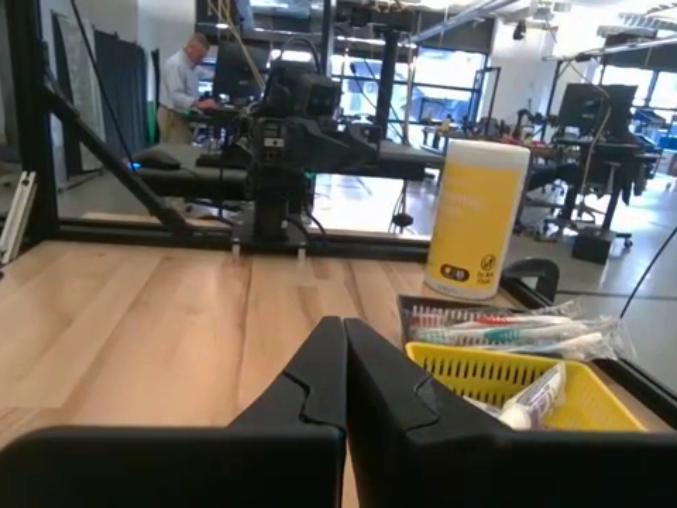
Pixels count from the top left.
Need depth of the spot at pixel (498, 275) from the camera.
approximately 66.7 centimeters
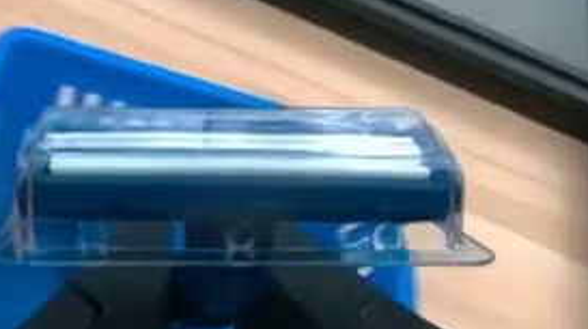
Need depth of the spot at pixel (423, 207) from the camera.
approximately 6.4 centimeters
